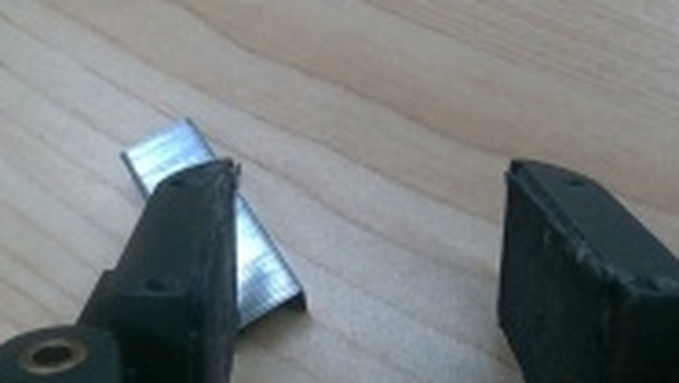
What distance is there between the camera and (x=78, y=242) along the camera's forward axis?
12.4 cm

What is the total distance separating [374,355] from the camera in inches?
4.45

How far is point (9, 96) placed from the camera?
5.48 inches

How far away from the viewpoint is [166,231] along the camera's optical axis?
0.268ft

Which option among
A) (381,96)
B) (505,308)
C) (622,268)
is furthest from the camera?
(381,96)

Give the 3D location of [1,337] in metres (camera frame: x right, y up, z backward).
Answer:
(-0.051, -0.022, -0.117)

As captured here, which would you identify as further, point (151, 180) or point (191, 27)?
point (191, 27)

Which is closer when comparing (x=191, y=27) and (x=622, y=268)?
(x=622, y=268)

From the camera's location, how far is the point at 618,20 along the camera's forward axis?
141 mm

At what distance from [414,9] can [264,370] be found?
0.233 ft

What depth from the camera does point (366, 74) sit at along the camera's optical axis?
138mm

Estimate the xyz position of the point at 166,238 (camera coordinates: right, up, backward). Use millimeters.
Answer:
(-18, -5, -80)

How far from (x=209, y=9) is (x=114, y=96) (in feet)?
0.08

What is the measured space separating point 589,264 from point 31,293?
0.08 m

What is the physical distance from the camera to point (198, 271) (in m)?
0.07

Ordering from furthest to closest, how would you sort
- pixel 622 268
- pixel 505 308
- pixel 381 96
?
pixel 381 96
pixel 505 308
pixel 622 268

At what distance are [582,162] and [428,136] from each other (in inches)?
0.96

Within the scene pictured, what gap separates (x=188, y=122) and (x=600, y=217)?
0.234 feet

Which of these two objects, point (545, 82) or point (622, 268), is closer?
point (622, 268)

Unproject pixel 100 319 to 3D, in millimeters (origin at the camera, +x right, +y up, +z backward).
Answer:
(-23, -12, -74)

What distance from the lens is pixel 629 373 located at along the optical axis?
0.236ft

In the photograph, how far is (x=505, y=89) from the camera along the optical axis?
5.31 inches

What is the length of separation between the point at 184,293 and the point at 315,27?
8.3 cm
